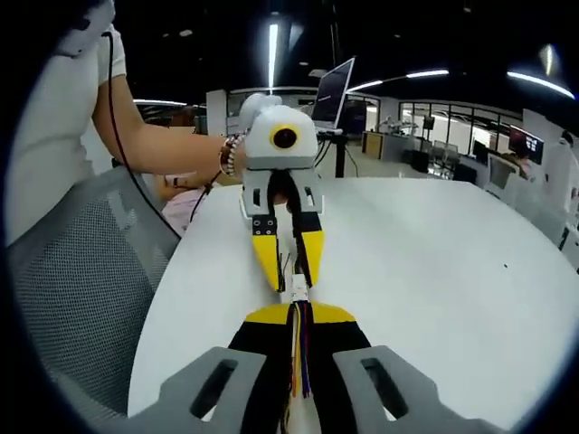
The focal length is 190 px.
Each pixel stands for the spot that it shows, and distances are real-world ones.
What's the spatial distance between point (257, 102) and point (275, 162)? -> About 0.07 meters, straight-line.
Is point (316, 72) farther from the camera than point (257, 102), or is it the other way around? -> My answer is point (316, 72).
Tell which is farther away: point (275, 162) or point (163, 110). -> Point (163, 110), by depth.
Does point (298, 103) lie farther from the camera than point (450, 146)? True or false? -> True
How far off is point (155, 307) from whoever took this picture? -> Point (155, 307) sits about 0.17 meters away.
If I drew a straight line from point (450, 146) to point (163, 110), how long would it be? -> They're about 8.47 meters apart.
